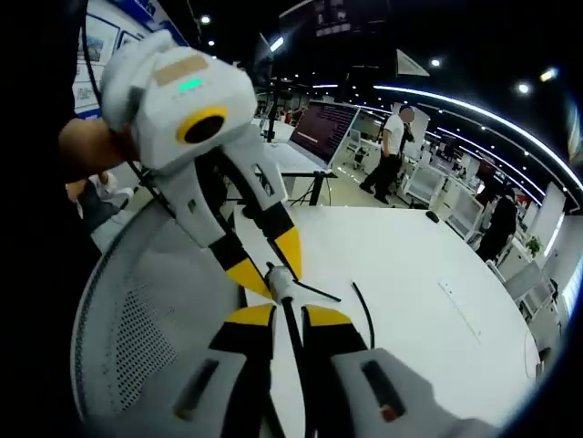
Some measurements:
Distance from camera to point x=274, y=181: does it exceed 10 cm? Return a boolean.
true
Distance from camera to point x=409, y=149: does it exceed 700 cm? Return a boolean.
false
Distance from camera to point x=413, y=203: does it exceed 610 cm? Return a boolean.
false
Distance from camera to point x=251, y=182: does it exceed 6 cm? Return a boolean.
true
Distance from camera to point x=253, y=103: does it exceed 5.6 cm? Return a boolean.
true
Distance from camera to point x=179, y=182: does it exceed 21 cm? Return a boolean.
false
